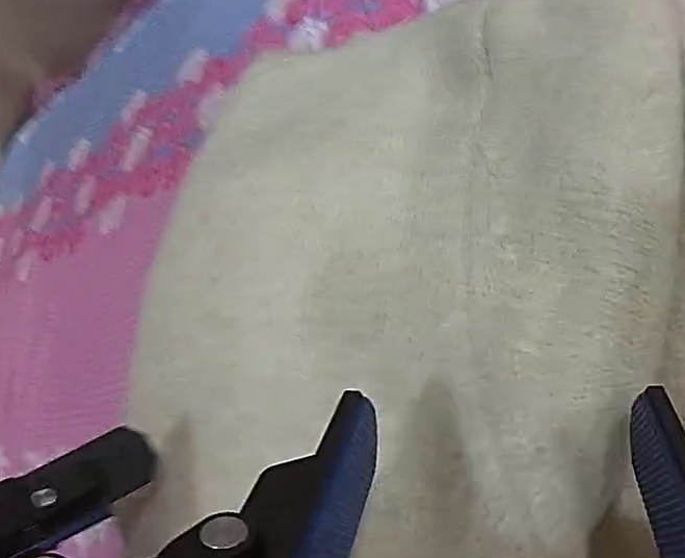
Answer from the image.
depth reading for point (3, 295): 726 millimetres
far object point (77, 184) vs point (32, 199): Point (32, 199)
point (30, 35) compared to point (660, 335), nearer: Point (660, 335)
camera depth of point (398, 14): 346 millimetres
